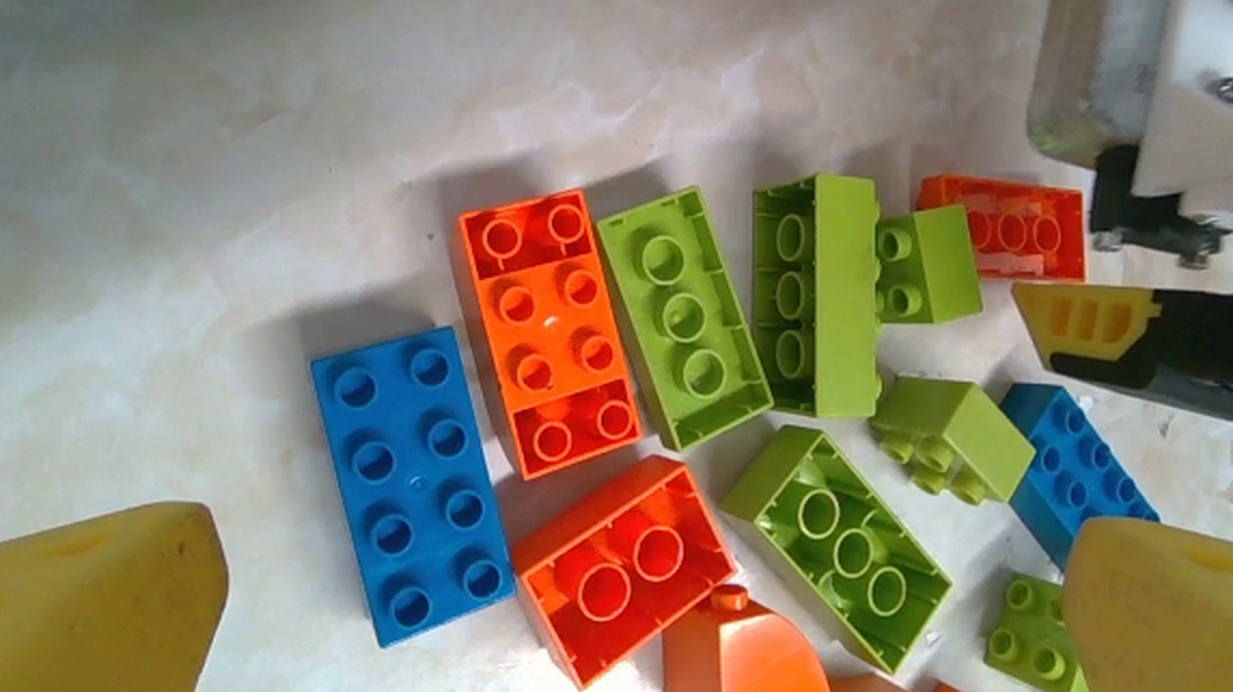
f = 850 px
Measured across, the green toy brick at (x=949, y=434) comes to 4.4 centimeters.
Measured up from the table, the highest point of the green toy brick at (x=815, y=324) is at 3.1 centimeters.
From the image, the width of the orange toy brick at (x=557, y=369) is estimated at 3.2 centimeters.
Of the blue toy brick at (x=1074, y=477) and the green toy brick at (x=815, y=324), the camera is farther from the blue toy brick.
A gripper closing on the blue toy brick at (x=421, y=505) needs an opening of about 3.0 centimeters.
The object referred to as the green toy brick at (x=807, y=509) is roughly 6.7 centimeters long.
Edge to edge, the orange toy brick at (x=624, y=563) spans 4.8 centimeters.
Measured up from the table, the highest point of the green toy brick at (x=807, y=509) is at 2.3 centimeters.
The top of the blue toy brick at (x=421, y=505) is 2.4 centimeters above the table.
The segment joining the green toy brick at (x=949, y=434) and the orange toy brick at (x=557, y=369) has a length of 11.2 centimeters.
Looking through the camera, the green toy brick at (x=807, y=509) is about 23.2 centimeters away.
